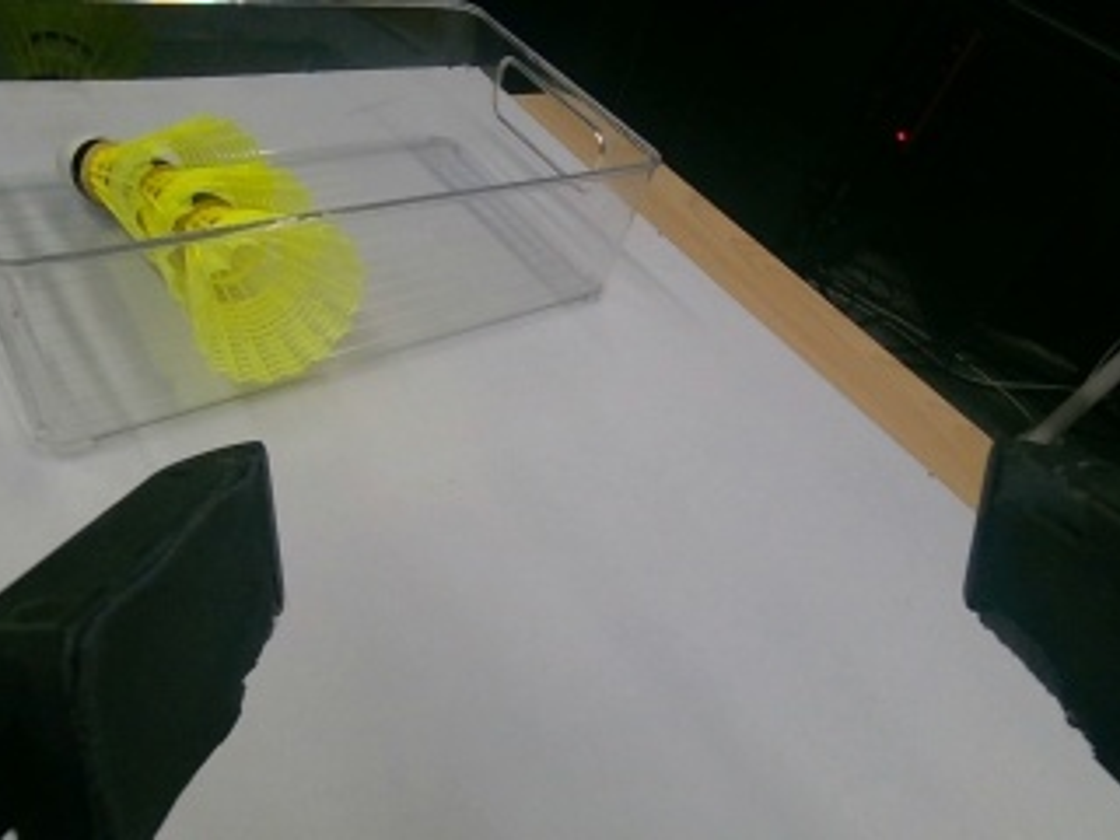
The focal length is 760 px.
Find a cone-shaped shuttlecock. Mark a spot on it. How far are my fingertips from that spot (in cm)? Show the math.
Where the fingertips would meet: at (618, 464), depth ≈ 11.2 cm
Cone-shaped shuttlecock: at (264, 281), depth ≈ 24.5 cm
Ahead = object depth - fingertip depth = 24.5 - 11.2 = 13.3 cm
Right of the fingertips ≈ -10.4 cm
Down from the fingertips ≈ -5.1 cm
Total distance = √(ahead² + right² + down²) = √(13.3² + (-10.4)² + (-5.1)²) = 17.6 cm
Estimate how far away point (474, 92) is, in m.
0.44
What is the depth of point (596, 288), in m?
0.38
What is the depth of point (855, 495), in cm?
34.1
